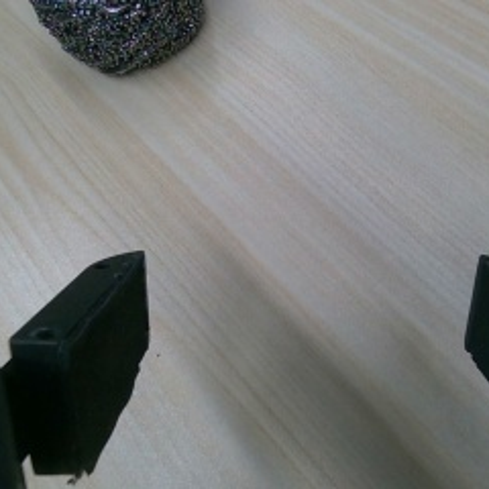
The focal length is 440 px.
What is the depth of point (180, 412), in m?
0.13
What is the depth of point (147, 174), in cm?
15.3
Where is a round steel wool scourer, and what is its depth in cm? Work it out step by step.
Location: (119, 35)
Endpoints: (56, 36), (192, 36)
Apparent size = 192 - 56 = 136 px
Real size ≈ 4.6 cm
Distance from the camera = focal length × real size / apparent size = 440 × 4.6 / 136 = 14.9 cm
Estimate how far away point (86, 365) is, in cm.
6.8
